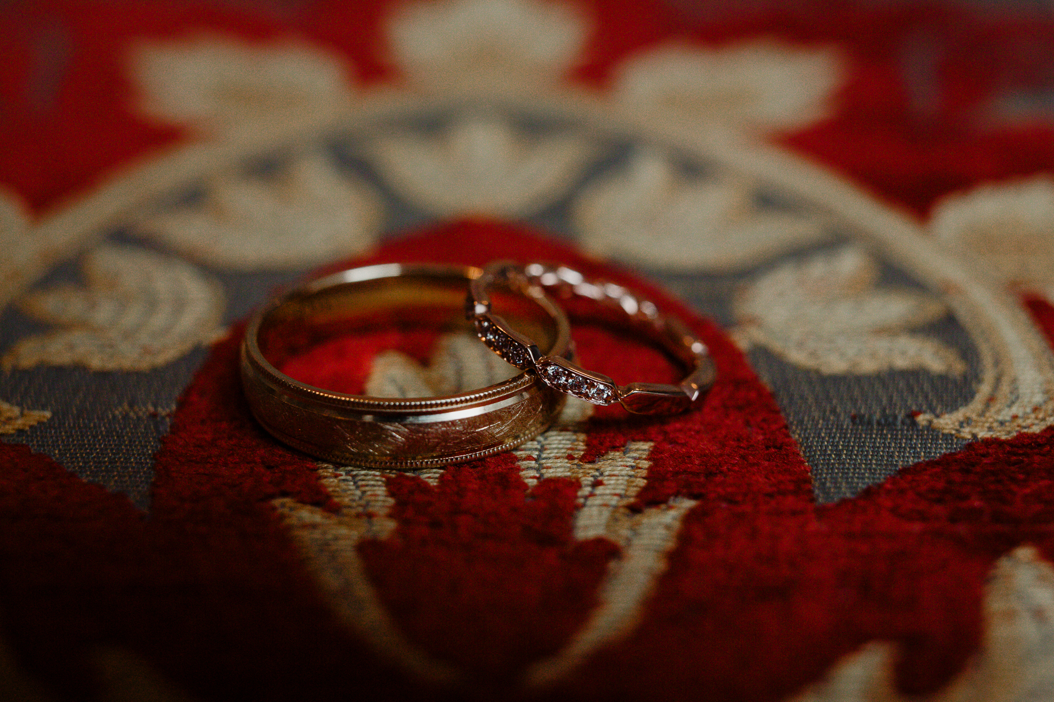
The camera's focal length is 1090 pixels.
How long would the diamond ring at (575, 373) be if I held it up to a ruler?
~0.018m
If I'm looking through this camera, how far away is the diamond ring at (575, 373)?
~0.072m
